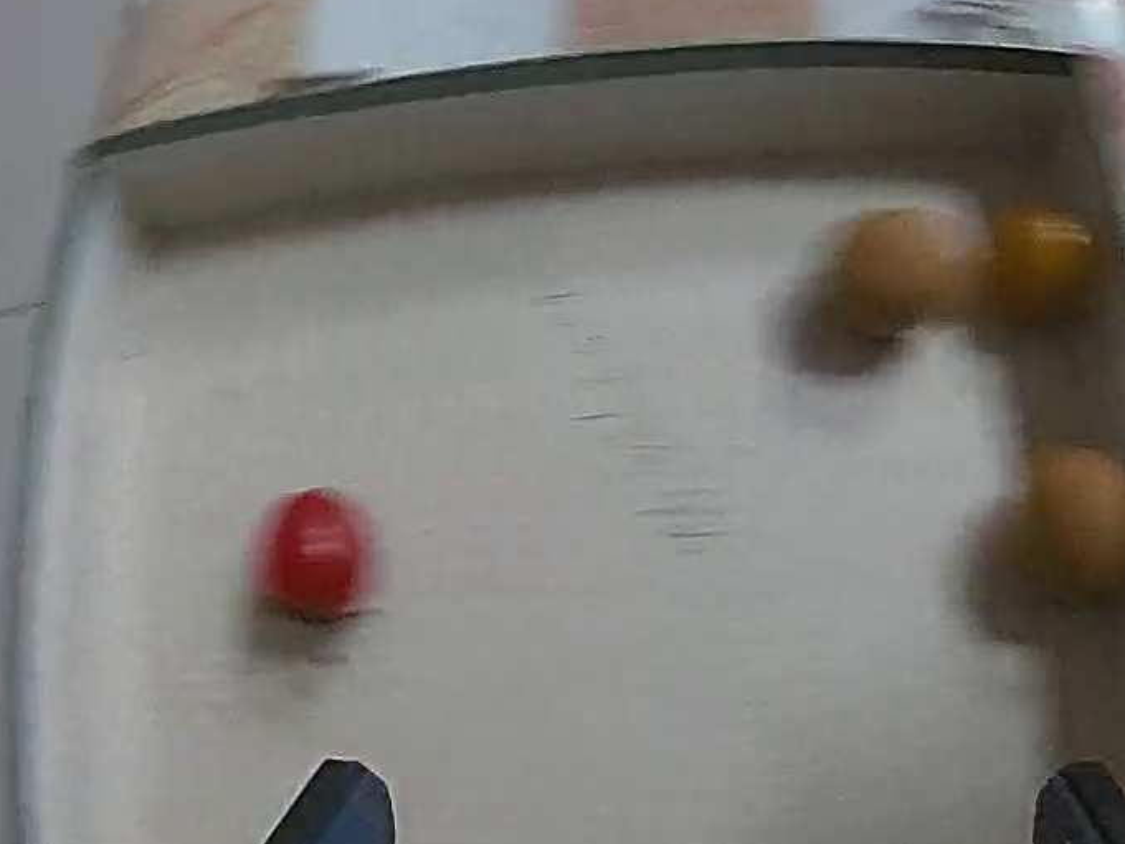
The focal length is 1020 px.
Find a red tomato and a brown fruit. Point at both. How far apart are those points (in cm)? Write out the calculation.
Red tomato: at (311, 564), depth ≈ 16.8 cm
Brown fruit: at (1082, 527), depth ≈ 16.6 cm
Offset across the image ≈ 13.3 cm
Depth offset = 16.8 - 16.6 = 0.2 cm
Distance = √(offset across the image² + depth offset²) = √(13.3² + 0.2²) = 13.3 cm
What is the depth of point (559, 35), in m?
0.222
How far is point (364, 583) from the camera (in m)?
0.174
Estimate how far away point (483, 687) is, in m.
0.181
